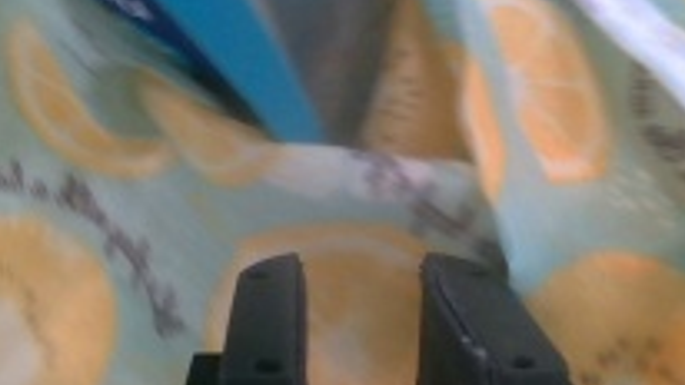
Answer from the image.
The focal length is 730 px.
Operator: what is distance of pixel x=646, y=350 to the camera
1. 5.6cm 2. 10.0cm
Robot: 2
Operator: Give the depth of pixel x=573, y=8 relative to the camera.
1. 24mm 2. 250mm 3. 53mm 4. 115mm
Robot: 4
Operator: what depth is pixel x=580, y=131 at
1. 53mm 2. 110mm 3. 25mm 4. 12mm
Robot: 2
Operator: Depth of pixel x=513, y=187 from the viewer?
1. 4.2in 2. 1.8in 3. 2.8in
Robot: 1
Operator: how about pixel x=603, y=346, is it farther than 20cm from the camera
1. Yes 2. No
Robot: 2
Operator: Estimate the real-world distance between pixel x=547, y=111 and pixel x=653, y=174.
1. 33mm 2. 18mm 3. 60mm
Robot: 2
